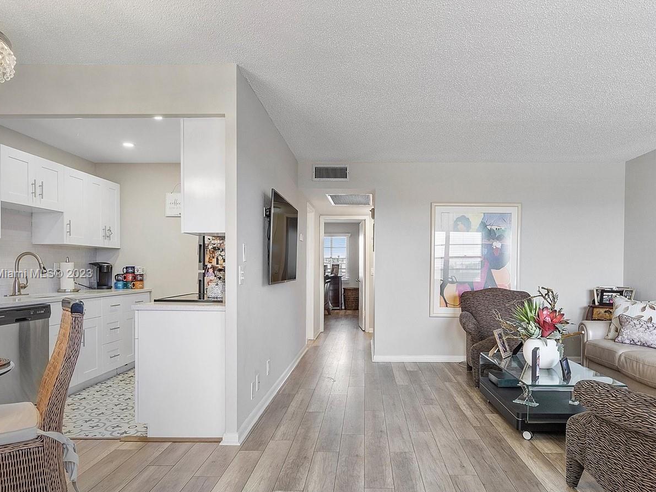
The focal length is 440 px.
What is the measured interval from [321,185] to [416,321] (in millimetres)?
2161

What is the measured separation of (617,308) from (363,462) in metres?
3.50

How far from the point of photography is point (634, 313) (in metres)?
4.22

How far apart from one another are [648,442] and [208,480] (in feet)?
7.17

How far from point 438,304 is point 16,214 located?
4.75 m

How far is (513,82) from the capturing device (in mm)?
3255

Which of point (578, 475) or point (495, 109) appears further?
point (495, 109)

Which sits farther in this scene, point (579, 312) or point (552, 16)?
point (579, 312)

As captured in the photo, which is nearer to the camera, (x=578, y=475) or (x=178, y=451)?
(x=578, y=475)

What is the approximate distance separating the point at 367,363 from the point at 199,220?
315 cm

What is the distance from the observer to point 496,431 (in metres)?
3.11

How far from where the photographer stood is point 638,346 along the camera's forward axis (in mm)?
4019

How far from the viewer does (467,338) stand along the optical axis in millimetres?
4957

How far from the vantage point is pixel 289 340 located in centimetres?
517

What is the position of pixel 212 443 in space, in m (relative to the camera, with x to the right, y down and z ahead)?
(-0.79, 1.37, 3.02)

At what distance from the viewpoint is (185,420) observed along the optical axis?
309cm

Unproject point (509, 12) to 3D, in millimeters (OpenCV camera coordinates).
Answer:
(970, -1229, 2367)

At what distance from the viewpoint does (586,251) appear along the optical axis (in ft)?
18.1

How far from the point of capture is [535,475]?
2401 millimetres

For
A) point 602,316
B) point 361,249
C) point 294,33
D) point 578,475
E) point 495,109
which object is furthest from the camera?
point 361,249

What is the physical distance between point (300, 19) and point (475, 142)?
9.41 feet

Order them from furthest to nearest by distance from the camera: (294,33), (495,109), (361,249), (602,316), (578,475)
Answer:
(361,249), (602,316), (495,109), (294,33), (578,475)

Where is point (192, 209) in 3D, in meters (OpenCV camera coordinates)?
(-0.98, -0.26, 3.33)
